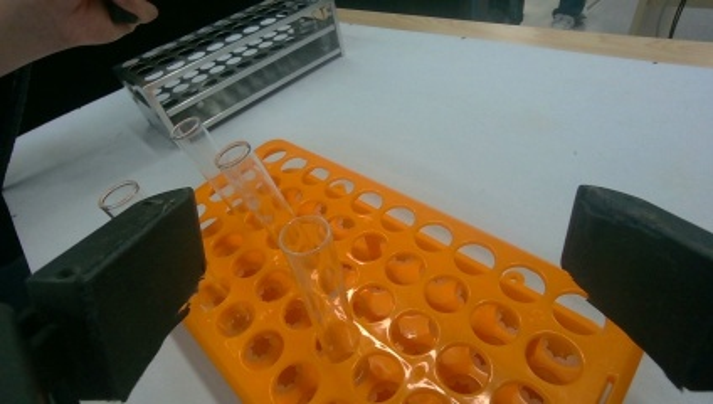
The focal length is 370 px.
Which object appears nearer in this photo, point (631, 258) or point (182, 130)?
point (631, 258)

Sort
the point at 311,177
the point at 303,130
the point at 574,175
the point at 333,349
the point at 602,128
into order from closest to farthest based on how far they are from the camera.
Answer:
the point at 333,349 < the point at 311,177 < the point at 574,175 < the point at 602,128 < the point at 303,130

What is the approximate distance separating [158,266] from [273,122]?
0.341m

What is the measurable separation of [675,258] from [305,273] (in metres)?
0.083

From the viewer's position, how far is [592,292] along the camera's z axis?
79 mm

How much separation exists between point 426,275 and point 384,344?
1.42 inches

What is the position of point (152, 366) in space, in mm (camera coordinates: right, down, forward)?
(-118, 95, 210)

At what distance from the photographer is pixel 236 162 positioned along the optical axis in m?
0.140

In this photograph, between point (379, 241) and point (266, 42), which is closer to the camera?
point (379, 241)

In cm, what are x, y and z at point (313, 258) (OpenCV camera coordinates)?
(-1.2, 1.6, 10.1)

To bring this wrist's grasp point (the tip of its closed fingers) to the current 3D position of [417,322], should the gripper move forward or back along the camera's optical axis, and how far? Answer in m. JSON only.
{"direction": "forward", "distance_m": 0.040}

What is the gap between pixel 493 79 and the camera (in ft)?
1.213

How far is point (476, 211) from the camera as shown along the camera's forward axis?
248mm

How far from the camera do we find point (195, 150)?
17.1cm

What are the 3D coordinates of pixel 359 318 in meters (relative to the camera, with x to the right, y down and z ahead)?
(0.001, 0.050, 0.156)

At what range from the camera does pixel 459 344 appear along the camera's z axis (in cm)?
14.1

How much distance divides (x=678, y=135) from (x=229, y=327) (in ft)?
1.069

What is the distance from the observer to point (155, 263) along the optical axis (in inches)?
2.76

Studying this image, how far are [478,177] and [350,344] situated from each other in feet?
0.574

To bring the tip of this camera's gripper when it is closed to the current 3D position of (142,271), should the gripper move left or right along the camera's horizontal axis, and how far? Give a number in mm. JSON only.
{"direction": "left", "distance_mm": 48}

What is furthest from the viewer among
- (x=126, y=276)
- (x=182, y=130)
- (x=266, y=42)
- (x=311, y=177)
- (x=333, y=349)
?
(x=266, y=42)

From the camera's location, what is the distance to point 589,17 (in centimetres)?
203.5

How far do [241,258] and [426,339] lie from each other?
0.340ft

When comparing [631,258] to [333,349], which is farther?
[333,349]

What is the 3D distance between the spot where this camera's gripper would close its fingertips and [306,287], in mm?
31

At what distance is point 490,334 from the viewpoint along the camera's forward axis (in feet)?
0.477

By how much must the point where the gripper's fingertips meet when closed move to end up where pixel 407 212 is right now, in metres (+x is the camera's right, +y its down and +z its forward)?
(0.020, 0.000, 0.090)
